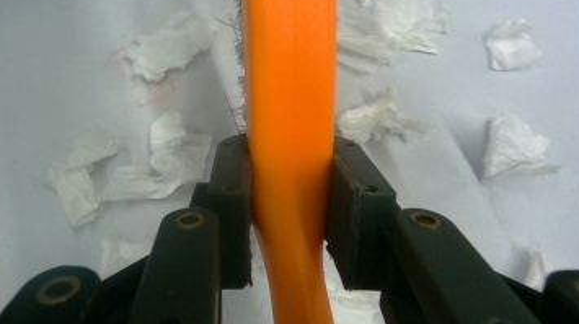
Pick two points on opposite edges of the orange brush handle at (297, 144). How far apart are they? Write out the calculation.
Actual size ≈ 2.1 cm
Endpoints: (250, 144), (331, 144)
Size in pixels = 331 - 250 = 81 px
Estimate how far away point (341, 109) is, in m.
0.214
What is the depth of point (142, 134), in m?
0.204
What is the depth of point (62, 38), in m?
0.225
